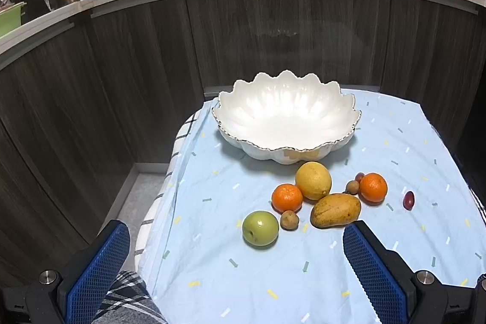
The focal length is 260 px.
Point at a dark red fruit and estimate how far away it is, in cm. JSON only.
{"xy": [408, 201], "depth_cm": 34.3}
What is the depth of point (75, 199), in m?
0.72
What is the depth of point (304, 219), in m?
0.36
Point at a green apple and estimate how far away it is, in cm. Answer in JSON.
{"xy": [259, 228], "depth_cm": 32.2}
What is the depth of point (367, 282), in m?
0.08
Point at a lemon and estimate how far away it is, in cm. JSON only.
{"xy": [314, 180], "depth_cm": 36.7}
